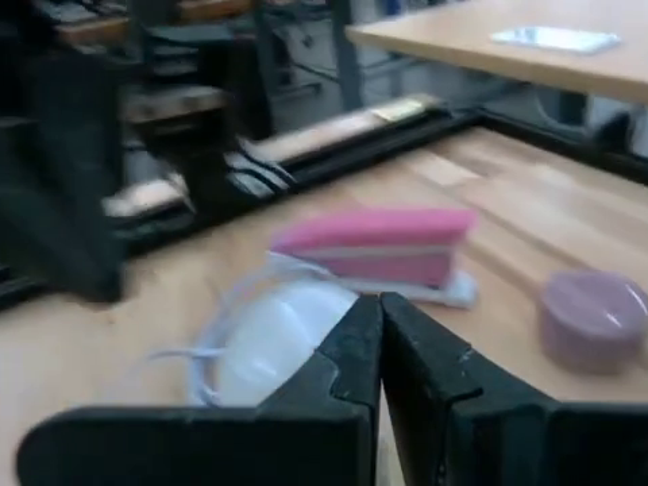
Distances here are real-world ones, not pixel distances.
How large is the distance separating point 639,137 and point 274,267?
39.9 centimetres

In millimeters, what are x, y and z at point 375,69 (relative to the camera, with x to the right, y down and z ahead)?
(307, -1021, 2578)

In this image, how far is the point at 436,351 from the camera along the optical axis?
73 millimetres

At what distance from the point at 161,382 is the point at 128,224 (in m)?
0.21

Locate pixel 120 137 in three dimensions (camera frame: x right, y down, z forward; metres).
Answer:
(-0.063, -0.033, 0.140)

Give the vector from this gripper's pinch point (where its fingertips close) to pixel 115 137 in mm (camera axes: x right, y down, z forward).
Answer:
(-79, -51, 29)

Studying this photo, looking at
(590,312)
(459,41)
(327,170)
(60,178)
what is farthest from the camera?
(459,41)

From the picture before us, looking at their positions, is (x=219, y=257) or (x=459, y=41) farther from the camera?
(x=459, y=41)

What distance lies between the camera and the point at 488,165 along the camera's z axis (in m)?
0.48

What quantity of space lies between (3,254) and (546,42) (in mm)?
685

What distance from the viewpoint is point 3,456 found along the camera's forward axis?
0.28 meters

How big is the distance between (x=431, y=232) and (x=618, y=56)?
438mm

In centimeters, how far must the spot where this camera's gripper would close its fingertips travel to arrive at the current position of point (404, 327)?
2.6

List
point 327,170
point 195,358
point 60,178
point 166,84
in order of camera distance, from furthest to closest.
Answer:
point 327,170 > point 195,358 > point 166,84 > point 60,178

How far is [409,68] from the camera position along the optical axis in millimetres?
2629

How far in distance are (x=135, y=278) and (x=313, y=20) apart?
2893mm

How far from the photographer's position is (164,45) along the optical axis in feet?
0.64

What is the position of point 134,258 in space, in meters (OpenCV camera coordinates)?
(-0.185, 0.015, 0.437)

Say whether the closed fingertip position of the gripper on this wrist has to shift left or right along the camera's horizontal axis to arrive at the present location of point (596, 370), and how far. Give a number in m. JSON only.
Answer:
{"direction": "right", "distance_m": 0.144}

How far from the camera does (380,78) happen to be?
2.51m

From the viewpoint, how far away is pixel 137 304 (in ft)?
1.25

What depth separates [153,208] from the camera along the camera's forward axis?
18.56 inches

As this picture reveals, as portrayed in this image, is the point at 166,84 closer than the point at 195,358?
Yes

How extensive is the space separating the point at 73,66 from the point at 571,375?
11.16 inches

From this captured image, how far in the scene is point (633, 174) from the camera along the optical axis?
40.7 centimetres

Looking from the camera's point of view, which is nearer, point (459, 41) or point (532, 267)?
point (532, 267)

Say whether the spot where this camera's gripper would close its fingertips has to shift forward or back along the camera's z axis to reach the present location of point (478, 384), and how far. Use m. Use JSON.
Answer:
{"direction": "back", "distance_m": 0.046}
